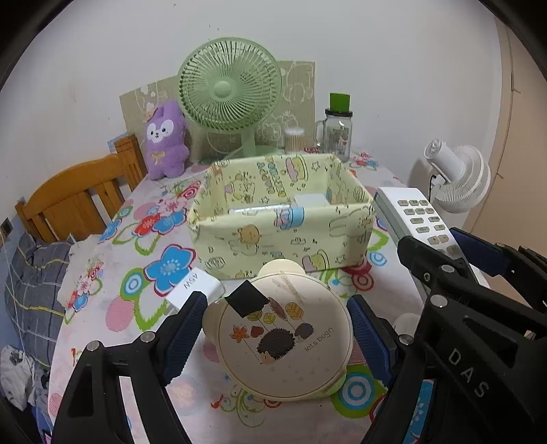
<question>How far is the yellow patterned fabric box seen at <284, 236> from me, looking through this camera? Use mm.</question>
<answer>210 millimetres</answer>
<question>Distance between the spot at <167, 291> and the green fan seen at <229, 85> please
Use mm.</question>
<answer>362 millimetres</answer>
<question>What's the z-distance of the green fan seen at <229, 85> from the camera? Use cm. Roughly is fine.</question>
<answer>30 centimetres</answer>
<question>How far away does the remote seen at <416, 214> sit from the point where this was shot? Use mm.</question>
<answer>122 millimetres</answer>
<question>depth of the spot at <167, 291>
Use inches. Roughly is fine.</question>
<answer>10 inches</answer>
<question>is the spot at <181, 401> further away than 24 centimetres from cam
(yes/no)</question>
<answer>no</answer>
